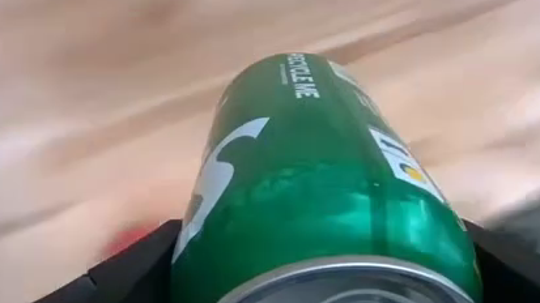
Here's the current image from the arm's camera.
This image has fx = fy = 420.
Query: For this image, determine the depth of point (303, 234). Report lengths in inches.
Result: Estimated at 2.7 inches.
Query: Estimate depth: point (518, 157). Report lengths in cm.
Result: Point (518, 157) sits about 42.2 centimeters away.
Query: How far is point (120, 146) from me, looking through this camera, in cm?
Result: That's 25.1 centimeters.
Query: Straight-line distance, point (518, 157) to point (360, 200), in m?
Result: Straight line: 0.423 meters.
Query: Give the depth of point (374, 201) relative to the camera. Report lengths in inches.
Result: The depth is 2.8 inches.
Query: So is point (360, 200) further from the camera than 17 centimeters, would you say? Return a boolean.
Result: False
